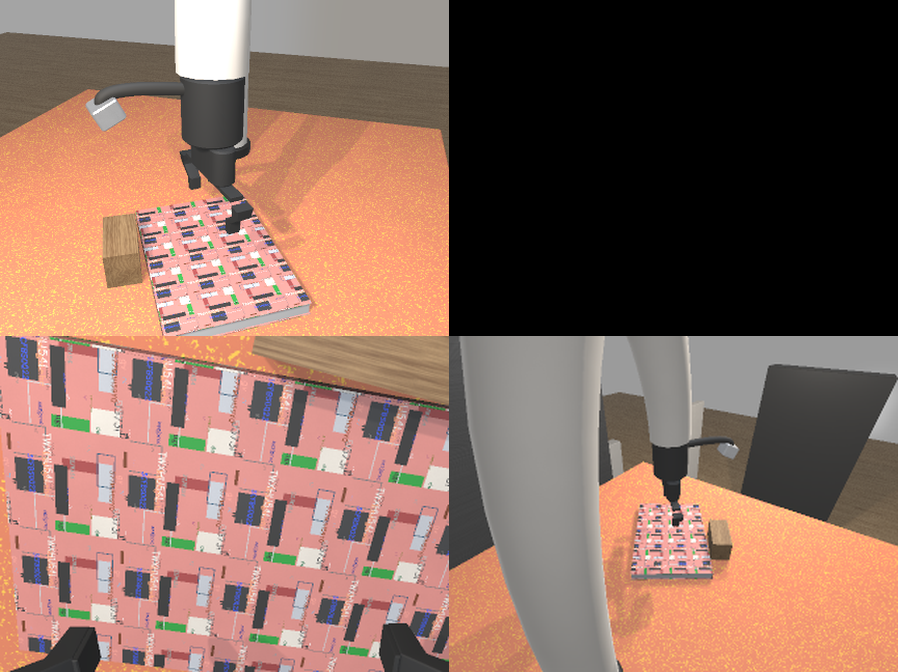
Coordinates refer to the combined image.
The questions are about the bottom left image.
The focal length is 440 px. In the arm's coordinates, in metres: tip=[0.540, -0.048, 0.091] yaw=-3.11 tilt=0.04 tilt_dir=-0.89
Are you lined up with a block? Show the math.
Block: at (392, 336)
Going straight down, the gripper lands at: (251, 552)
Gap right in the picture ≈ 0.052 m
Gap up in the picture ≈ 0.100 m
Picture right, in the arm's axes = (cos(yaw), sin(yaw)) = (cos(-3.11), sin(-3.11)) = (-1.000, -0.032)
Picture up, in the arm's axes = (-sin(yaw), cos(yaw)) = (0.032, -1.000)
Move = gap right · picture right + gap up · picture up = 0.052 · (-1.000, -0.032) + 0.100 · (0.032, -1.000) = (-0.049, -0.102) m
Target = tip + move = (0.540, -0.048) + (-0.049, -0.102) = (0.491, -0.150) m
Length of the move = √((-0.049)² + (-0.102)²) = 0.113 m
Lined up (within 0.02 m)? 0.113 ≥ 0.02, so no
